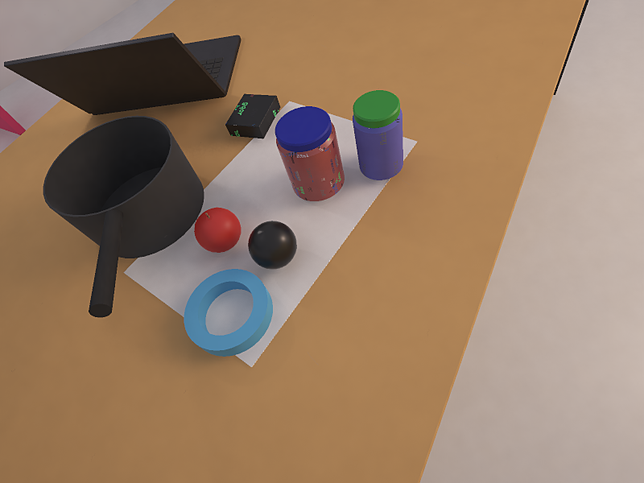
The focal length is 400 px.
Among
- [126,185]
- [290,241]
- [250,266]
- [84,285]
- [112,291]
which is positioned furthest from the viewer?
[126,185]

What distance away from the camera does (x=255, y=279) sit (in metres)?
0.534

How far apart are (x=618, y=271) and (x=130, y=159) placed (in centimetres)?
126.8

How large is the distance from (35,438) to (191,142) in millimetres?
518

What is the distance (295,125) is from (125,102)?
483mm

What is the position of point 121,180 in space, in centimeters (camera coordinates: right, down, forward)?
(-36.1, -10.9, 71.5)

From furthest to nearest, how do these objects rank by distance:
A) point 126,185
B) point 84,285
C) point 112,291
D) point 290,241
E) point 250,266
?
point 126,185
point 84,285
point 250,266
point 290,241
point 112,291

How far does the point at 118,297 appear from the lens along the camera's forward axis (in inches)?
23.28

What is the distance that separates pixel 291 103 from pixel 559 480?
39.60 inches

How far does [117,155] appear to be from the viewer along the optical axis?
0.684 m

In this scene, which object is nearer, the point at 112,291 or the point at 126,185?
the point at 112,291

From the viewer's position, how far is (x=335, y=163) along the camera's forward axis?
1.871ft

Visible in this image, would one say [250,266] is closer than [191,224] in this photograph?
Yes

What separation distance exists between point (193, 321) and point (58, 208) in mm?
272

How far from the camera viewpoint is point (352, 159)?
0.654 metres

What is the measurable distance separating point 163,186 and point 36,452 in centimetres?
36.7

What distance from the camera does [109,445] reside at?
47.5 cm

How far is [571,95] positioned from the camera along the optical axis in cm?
151.5

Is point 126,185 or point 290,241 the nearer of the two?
point 290,241

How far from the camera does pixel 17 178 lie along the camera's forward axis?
79.8 cm

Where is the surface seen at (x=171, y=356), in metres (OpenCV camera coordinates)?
(-0.199, 0.151, 0.524)

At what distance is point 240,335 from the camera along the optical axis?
49.4 centimetres

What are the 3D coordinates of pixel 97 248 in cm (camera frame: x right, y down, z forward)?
(-37.0, 1.1, 65.4)
